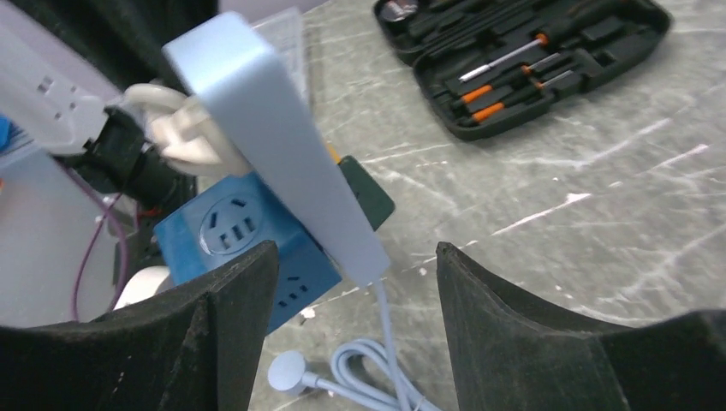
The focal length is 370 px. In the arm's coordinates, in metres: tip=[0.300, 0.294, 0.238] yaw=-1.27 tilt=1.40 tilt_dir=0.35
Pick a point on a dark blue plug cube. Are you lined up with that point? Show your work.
Dark blue plug cube: pixel (235, 216)
Spot straight below the gripper: (438, 342)
Gap right in the picture ~ -0.055 m
Gap up in the picture ~ 0.020 m
Picture right, in the arm's axes = (cos(yaw), sin(yaw)) = (cos(-1.27), sin(-1.27)) = (0.296, -0.955)
Picture up, in the arm's axes = (-sin(yaw), cos(yaw)) = (0.955, 0.296)
Move = gap right * picture right + gap up * picture up = -0.055 * (0.296, -0.955) + 0.020 * (0.955, 0.296) = (0.003, 0.058) m
New position = tip + move = (0.300, 0.294) + (0.003, 0.058) = (0.303, 0.352) m
Length of the move = sqrt(0.003**2 + 0.058**2) = 0.058 m
Lined up (within 0.02 m)? 0.058 >= 0.02, so no
